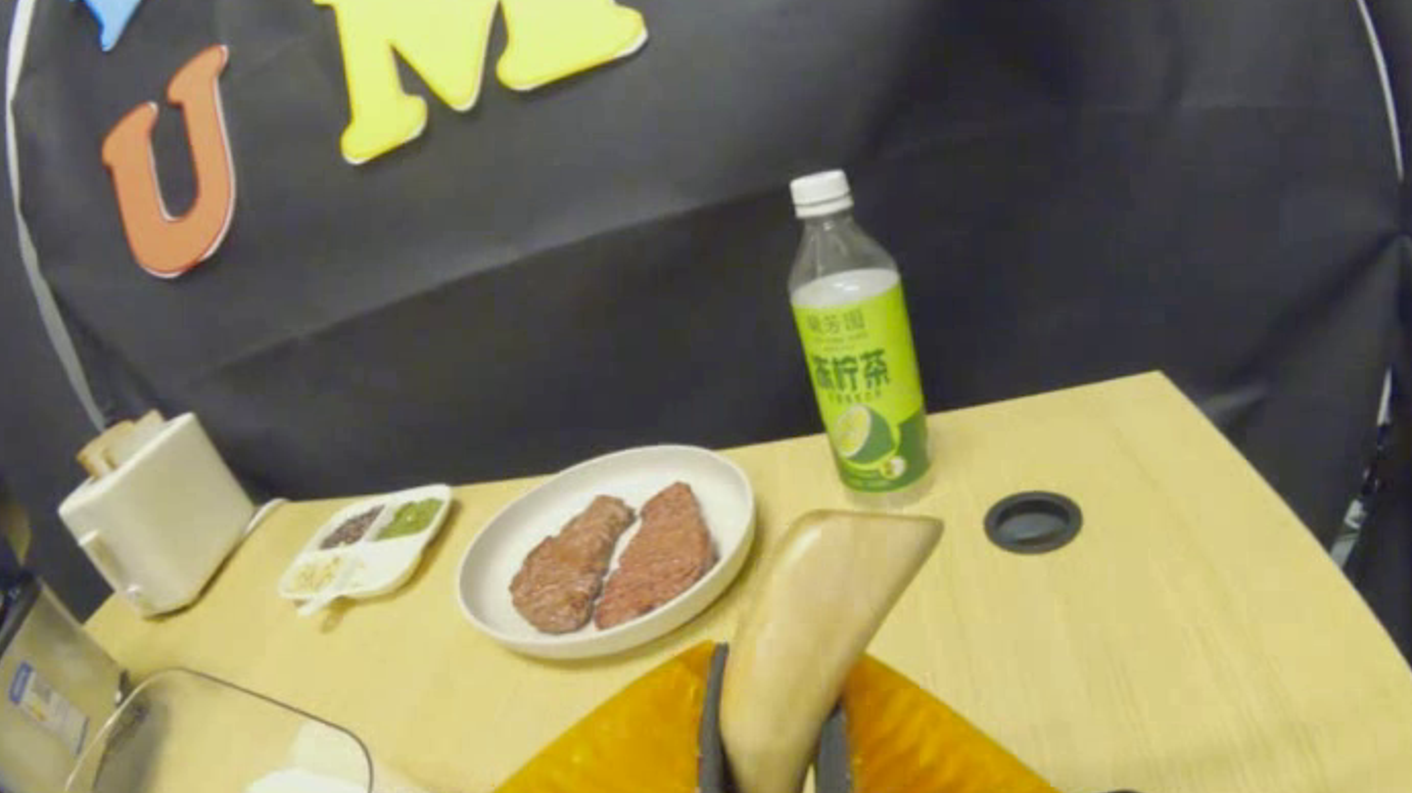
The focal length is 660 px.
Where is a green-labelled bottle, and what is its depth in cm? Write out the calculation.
Position in the image: (859, 348)
Endpoints: (802, 343), (910, 319)
Apparent size = sqrt((910 - 802)**2 + (343 - 319)**2) = 111 px
Physical size ~ 6.0 cm
Distance = focal length * physical size / apparent size = 660 * 6.0 / 111 = 35.7 cm
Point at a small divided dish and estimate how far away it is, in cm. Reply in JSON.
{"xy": [368, 542], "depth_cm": 47.8}
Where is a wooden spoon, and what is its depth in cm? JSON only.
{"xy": [824, 601], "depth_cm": 10.9}
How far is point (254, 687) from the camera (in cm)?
32.6
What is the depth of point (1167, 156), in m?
0.481
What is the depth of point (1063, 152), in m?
0.499
